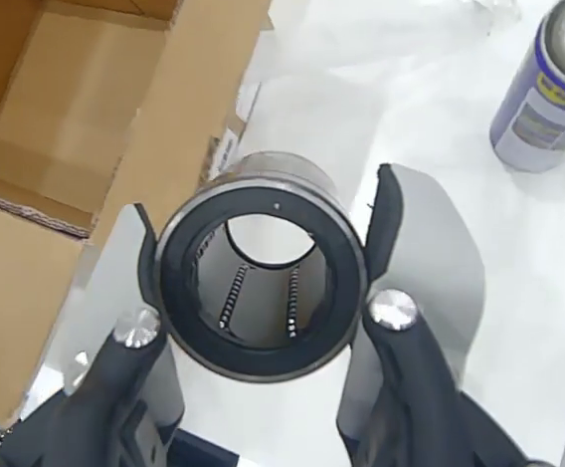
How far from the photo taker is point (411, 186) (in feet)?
0.358

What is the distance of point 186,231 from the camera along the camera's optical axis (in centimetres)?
10.8

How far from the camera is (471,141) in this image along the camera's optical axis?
1.301 ft

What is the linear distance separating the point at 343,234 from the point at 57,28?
545 millimetres

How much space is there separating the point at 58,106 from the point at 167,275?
476 mm

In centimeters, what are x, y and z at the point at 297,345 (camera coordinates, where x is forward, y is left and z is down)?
(11.2, -0.3, 2.6)

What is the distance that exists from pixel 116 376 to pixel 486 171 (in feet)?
1.231

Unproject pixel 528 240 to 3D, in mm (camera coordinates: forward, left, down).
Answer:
(378, -196, 5)

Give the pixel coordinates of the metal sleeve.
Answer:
(277, 173)

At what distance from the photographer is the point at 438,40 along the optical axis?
41.2 centimetres

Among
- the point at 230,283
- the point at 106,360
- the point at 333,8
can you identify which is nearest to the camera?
the point at 106,360

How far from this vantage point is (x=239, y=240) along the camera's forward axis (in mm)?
443

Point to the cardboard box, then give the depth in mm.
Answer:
[83, 70], 502 mm

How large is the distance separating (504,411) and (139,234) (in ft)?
1.180

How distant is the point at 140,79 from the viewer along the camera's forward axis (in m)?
0.482

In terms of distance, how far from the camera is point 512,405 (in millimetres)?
370

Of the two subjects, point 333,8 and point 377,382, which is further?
point 333,8

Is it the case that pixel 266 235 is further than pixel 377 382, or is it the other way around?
pixel 266 235

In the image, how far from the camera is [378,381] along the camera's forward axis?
0.286ft
